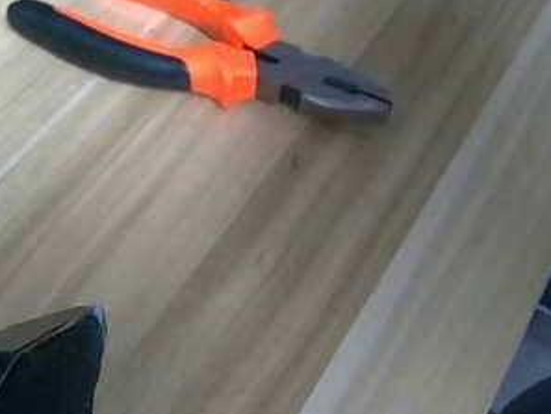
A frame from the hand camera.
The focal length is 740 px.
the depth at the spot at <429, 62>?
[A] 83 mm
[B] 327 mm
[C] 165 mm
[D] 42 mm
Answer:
[B] 327 mm
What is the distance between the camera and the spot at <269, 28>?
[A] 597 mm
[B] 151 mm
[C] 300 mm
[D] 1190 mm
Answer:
[C] 300 mm
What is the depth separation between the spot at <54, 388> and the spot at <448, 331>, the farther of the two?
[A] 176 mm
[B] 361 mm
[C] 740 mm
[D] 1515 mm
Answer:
[A] 176 mm
